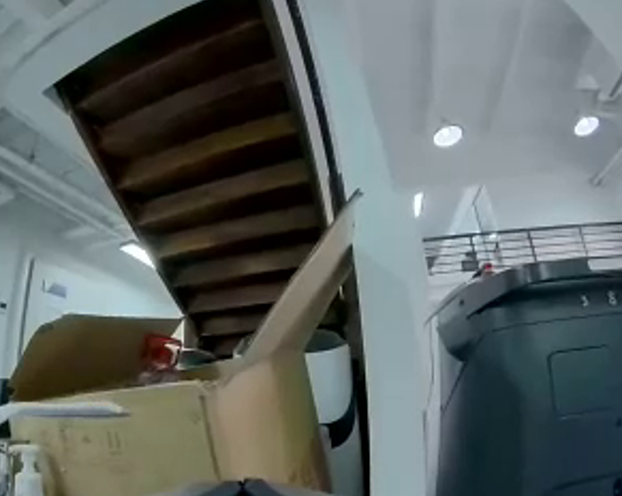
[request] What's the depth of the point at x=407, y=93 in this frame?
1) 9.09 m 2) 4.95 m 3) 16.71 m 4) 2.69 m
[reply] 2)
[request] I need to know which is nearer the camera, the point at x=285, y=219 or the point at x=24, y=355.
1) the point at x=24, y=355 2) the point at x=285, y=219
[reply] 1)
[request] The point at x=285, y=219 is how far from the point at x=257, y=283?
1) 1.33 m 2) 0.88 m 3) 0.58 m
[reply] 3)
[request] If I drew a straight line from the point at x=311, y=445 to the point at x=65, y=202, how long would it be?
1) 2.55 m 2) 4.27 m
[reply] 1)
